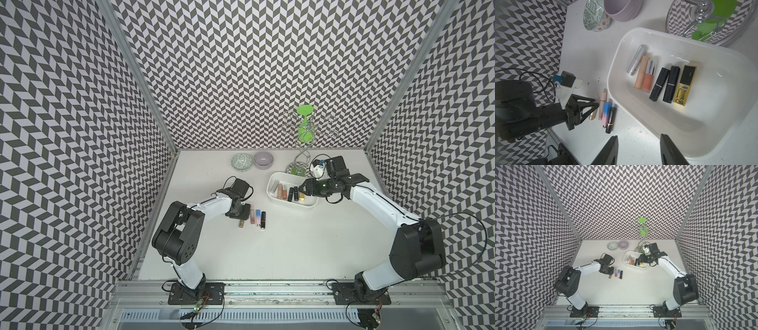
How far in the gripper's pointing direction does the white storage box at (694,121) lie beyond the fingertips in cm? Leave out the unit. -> 7.7
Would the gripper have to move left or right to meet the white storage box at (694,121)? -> right
